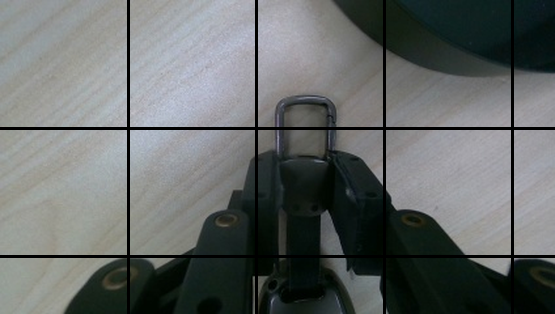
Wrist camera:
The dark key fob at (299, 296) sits 8.8 cm from the camera.
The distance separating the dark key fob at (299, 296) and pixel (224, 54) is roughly 8.3 cm.
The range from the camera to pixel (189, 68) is 9.8 cm.
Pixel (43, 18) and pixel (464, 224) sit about 17.3 cm from each other.
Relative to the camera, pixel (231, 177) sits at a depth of 10.8 cm.
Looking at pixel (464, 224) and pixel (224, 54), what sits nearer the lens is pixel (224, 54).
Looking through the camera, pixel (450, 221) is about 11.7 cm away.
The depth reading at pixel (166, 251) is 11.4 cm.
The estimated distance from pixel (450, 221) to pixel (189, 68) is 11.9 cm.
